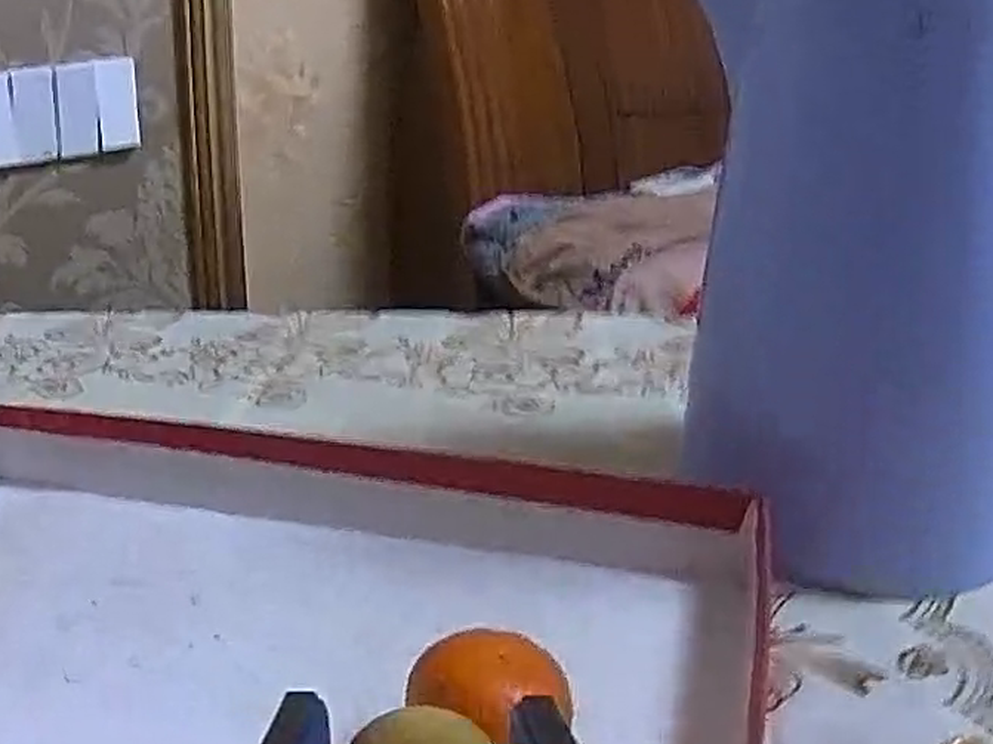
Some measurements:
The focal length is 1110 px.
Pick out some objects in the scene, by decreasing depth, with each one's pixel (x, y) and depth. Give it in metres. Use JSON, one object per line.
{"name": "white light switch", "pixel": [114, 79], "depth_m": 1.027}
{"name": "white light switch", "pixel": [76, 110], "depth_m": 1.012}
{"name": "white light switch", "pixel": [33, 88], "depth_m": 0.977}

